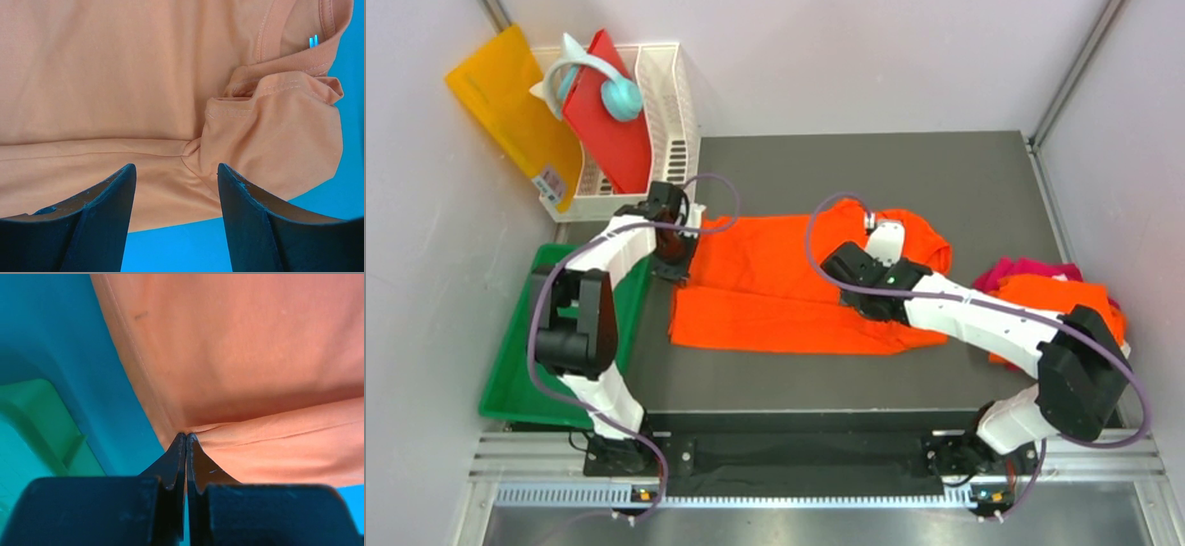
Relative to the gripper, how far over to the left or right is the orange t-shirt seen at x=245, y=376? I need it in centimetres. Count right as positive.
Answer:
4.0
